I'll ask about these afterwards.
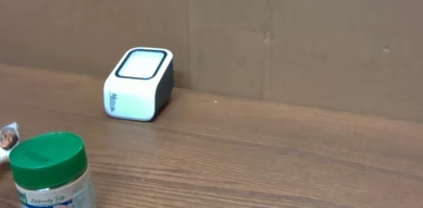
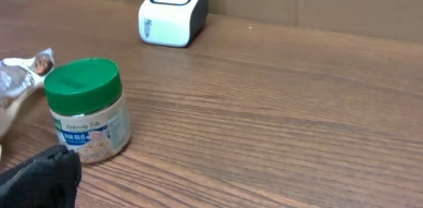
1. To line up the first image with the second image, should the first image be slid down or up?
Up
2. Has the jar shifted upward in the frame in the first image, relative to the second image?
No
